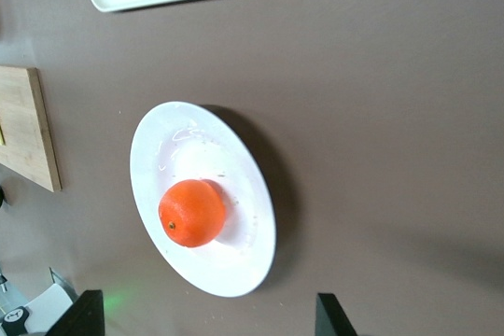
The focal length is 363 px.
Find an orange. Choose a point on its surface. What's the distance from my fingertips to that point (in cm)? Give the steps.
Where the fingertips would meet: at (212, 301), depth ≈ 16.4 cm
Orange: at (193, 213), depth ≈ 36.6 cm
Forward = object depth - fingertip depth = 36.6 - 16.4 = 20.2 cm
Right of the fingertips ≈ -3.4 cm
Down from the fingertips ≈ -1.5 cm
Distance = √(forward² + right² + down²) = √(20.2² + (-3.4)² + (-1.5)²) = 20.5 cm
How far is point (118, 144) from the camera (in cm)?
52.5
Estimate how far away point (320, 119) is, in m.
0.301
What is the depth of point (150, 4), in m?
0.387
